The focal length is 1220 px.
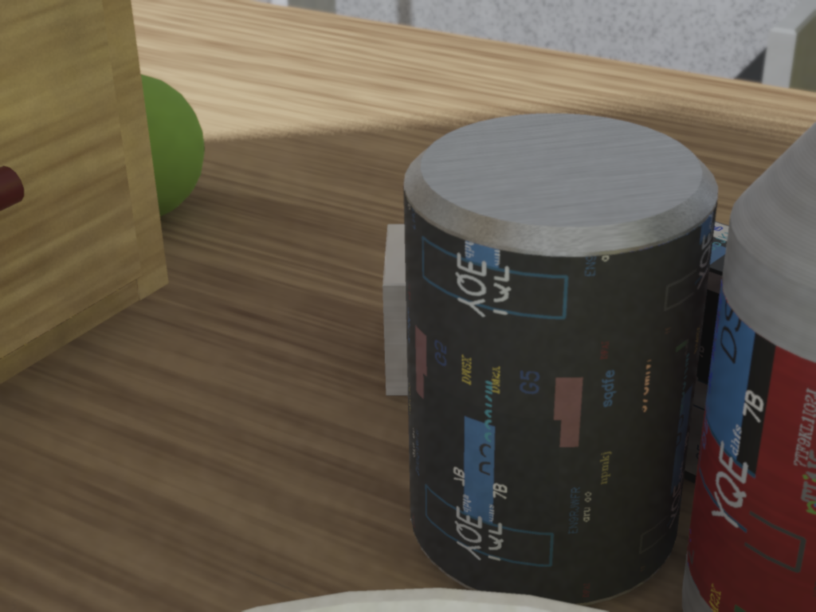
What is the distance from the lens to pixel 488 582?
0.312 m

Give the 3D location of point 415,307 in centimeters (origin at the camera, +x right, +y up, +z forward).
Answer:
(0.2, 0.0, 29.3)

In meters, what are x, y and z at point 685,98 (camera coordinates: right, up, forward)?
(0.143, 0.107, 0.630)

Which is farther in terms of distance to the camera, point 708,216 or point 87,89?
point 87,89

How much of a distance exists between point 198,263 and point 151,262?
2.8 centimetres

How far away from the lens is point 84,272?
0.414 meters

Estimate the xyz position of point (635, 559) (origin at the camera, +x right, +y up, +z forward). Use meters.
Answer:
(0.058, -0.064, 0.310)

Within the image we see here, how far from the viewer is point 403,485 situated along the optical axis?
0.360 meters

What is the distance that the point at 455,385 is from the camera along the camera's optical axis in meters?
0.288

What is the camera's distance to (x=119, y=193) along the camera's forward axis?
418 millimetres

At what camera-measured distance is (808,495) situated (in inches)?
10.12

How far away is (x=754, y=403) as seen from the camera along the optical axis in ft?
0.852

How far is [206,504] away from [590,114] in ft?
1.102

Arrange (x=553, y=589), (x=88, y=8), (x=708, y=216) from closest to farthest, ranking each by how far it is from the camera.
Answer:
(x=708, y=216) < (x=553, y=589) < (x=88, y=8)

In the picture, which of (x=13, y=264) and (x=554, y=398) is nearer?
(x=554, y=398)

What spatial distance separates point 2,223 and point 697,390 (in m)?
0.215

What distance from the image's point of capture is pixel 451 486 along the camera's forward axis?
305mm

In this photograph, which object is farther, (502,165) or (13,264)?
(13,264)

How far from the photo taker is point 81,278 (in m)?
0.413

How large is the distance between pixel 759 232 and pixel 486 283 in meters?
0.059

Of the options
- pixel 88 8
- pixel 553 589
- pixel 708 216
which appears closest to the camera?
pixel 708 216

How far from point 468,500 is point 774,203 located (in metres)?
0.105

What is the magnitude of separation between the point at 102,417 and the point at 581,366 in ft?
0.602
